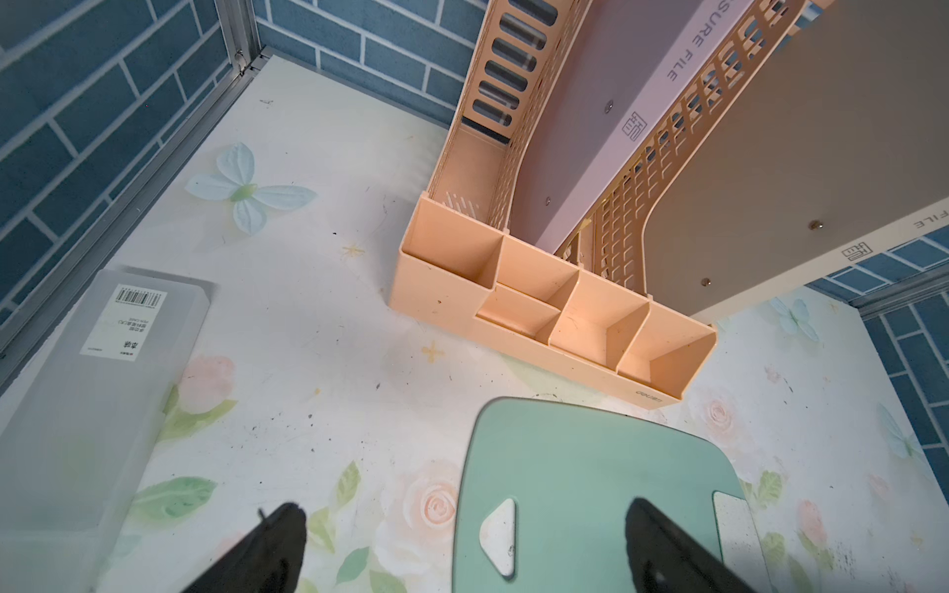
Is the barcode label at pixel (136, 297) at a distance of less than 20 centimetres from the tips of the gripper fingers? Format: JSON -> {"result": false}
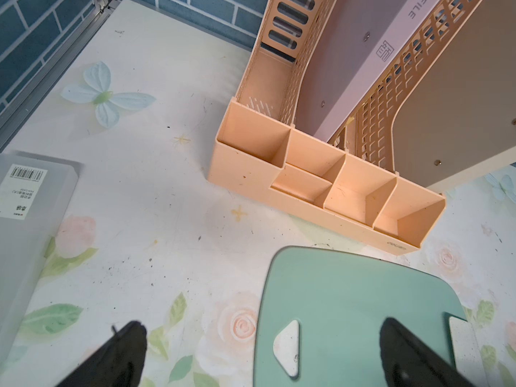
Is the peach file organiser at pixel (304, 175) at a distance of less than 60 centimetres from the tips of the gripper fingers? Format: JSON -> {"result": true}
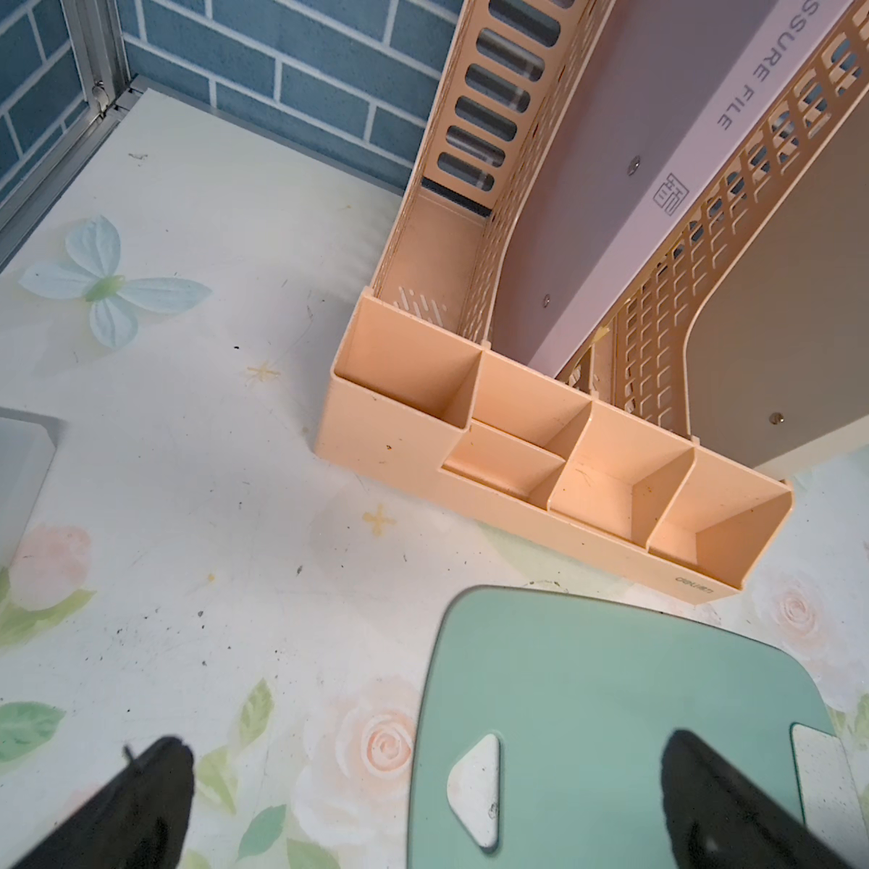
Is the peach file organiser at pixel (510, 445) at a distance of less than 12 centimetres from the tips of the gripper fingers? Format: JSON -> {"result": false}
